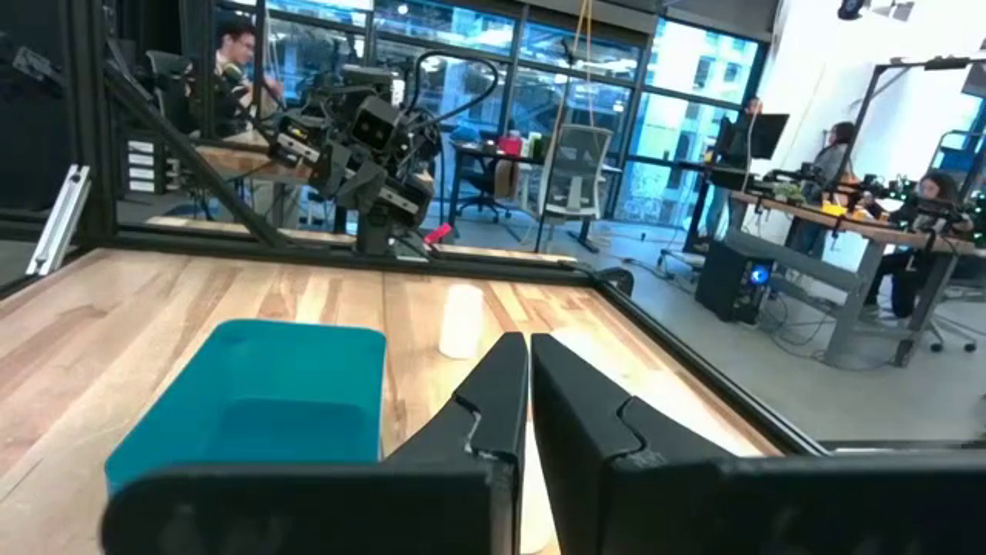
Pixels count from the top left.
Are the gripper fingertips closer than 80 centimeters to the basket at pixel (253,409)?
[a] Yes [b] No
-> [a] Yes
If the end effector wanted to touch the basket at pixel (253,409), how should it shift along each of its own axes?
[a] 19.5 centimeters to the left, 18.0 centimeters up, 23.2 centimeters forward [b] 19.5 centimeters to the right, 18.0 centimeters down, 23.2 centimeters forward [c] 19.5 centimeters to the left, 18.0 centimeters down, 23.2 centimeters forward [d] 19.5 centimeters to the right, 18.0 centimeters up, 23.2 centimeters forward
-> [c] 19.5 centimeters to the left, 18.0 centimeters down, 23.2 centimeters forward
